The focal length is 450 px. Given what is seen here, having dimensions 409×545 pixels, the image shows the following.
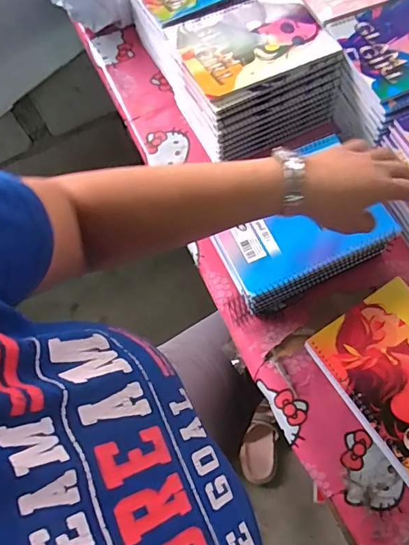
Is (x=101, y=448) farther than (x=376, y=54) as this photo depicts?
No

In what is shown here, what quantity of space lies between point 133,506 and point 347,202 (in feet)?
1.025

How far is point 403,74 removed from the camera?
0.566 metres

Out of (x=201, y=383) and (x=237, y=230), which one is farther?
(x=201, y=383)

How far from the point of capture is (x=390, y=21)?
60.5 centimetres

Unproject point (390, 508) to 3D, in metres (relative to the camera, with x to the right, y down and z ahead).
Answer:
(0.202, 0.257, 0.465)

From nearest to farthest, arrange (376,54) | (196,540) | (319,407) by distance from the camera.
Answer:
(196,540) → (319,407) → (376,54)

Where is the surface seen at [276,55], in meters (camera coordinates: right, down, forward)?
(0.099, -0.289, 0.597)

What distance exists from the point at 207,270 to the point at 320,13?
40.0 cm

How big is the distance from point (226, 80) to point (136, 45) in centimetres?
28.6

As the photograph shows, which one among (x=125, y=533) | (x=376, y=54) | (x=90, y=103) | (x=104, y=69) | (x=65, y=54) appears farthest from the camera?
(x=90, y=103)

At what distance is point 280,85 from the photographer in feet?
1.952

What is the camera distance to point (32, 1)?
0.969m

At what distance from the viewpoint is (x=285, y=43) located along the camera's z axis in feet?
1.985

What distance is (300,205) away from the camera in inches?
16.14

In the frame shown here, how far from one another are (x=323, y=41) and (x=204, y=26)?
0.546 feet

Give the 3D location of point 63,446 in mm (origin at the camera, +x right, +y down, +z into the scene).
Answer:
(-67, 84, 226)

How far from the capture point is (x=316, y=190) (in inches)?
15.91

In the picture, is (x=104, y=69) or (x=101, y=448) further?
(x=104, y=69)

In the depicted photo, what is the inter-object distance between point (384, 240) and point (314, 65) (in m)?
0.261

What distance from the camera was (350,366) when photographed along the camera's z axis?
49.9 centimetres

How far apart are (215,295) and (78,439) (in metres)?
0.378

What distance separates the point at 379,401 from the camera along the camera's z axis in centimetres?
47.8
